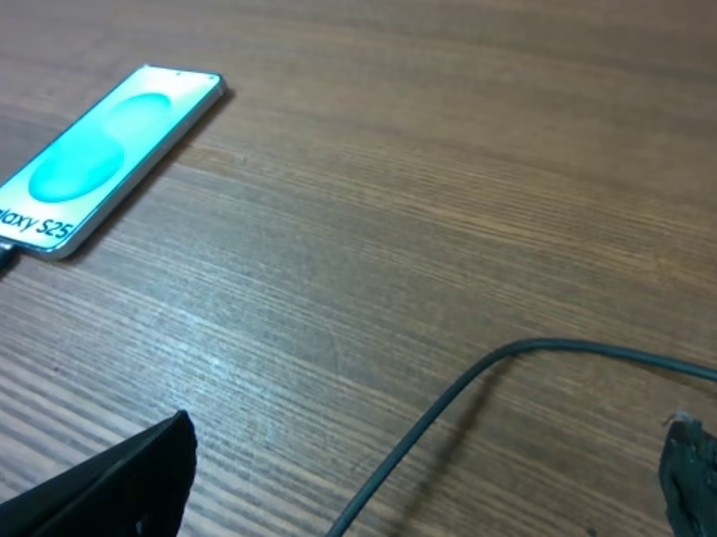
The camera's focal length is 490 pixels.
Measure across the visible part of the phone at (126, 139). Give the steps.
Physical size ≈ 14.4 cm
Edges: (8, 242), (205, 73)
Size in the image = √((205 − 8)² + (242 − 73)²) = 260 px
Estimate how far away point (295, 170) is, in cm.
25.5
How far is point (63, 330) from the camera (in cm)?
20.5
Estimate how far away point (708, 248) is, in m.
0.208
